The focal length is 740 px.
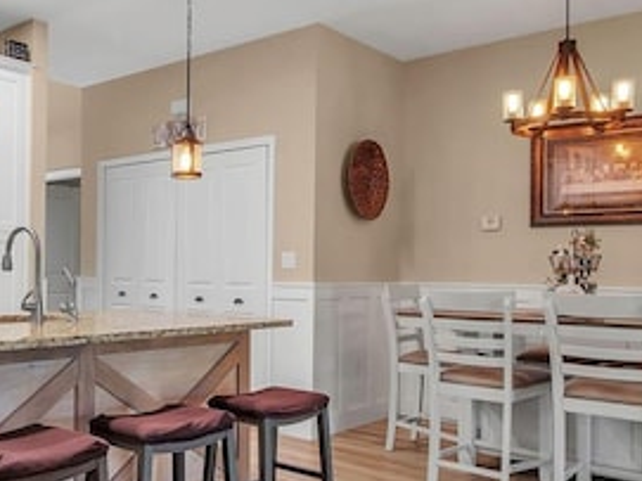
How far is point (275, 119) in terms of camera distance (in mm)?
5281

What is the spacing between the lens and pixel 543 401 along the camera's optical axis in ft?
13.8

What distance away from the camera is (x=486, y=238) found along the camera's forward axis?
5770mm

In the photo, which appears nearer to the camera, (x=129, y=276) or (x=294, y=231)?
(x=294, y=231)

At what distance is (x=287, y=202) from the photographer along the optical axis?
5.20 metres

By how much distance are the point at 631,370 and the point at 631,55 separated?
254 centimetres

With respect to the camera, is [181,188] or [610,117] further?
[181,188]

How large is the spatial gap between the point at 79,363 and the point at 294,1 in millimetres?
2939

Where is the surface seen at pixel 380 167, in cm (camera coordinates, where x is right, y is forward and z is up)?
(39, 572, 54)

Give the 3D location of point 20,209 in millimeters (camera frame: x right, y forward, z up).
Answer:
(-1957, 4569, 206)

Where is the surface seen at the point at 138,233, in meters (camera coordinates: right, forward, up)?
(-1.53, 6.02, 0.06)

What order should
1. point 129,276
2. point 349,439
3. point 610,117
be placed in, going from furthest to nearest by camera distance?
point 129,276 → point 349,439 → point 610,117

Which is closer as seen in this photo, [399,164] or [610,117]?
[610,117]

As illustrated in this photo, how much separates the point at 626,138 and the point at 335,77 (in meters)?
1.88

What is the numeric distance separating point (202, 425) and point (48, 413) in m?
0.58

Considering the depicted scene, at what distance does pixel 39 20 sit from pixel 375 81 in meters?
2.50

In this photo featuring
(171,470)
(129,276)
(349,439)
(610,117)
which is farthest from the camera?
(129,276)

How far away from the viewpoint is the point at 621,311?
3.46 meters

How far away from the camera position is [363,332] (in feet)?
18.2

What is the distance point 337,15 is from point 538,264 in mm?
2199

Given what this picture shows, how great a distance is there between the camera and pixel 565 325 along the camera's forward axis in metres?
3.79

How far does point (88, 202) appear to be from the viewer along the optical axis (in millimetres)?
6432

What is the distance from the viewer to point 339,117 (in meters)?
5.37
